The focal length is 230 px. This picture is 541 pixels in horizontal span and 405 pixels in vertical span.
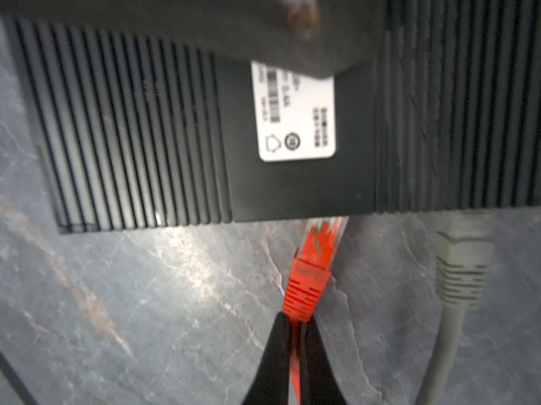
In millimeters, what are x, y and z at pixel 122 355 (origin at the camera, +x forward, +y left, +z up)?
(116, 68, -67)

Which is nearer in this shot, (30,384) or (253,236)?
(253,236)

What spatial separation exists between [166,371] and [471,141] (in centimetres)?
14.5

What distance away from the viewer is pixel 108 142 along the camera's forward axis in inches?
2.45

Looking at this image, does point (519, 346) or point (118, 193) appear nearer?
point (118, 193)

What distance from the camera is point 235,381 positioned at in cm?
11.1

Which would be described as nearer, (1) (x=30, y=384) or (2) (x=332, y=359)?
(2) (x=332, y=359)

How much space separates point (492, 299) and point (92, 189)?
0.472 feet

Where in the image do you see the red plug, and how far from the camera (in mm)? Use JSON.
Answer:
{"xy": [306, 280], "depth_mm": 78}

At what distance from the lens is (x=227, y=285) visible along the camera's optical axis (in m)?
0.100

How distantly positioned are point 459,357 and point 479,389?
1.9 cm

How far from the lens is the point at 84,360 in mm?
120

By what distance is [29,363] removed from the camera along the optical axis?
0.408 ft

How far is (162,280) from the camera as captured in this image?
0.104 m

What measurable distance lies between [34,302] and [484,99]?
0.181 m

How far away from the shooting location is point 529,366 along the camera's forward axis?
8.9cm

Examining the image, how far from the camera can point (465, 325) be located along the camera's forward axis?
0.089 metres

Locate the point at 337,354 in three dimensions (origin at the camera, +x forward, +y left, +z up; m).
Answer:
(0.100, -0.030, -0.063)

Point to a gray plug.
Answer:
(463, 267)
